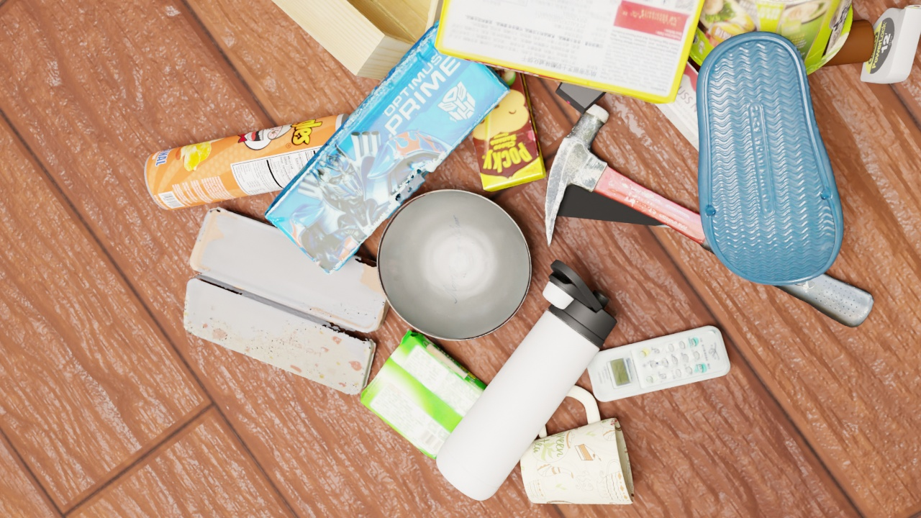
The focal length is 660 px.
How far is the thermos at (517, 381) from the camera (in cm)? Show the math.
Opposite edges: (587, 285), (461, 493)
Real size across the line of sight ≈ 23.4 cm
Size in pixels = sqrt((587 - 461)^2 + (493 - 285)^2) = 243 px
Depth = focal length * real size / size in pixels = 660 * 23.4 / 243 = 63.6 cm
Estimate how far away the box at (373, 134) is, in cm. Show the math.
Opposite edges: (469, 60), (299, 247)
Real size across the line of sight ≈ 23.1 cm
Size in pixels = sqrt((469 - 299)^2 + (247 - 60)^2) = 253 px
Depth = focal length * real size / size in pixels = 660 * 23.1 / 253 = 60.3 cm
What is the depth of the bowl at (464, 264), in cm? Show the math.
Opposite edges: (377, 264), (532, 265)
Real size across the line of sight ≈ 15.5 cm
Size in pixels = sqrt((532 - 377)^2 + (265 - 264)^2) = 155 px
Depth = focal length * real size / size in pixels = 660 * 15.5 / 155 = 66.0 cm
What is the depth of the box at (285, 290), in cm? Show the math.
Opposite edges: (190, 255), (379, 326)
Real size across the line of sight ≈ 21.5 cm
Size in pixels = sqrt((379 - 190)^2 + (326 - 255)^2) = 202 px
Depth = focal length * real size / size in pixels = 660 * 21.5 / 202 = 70.2 cm
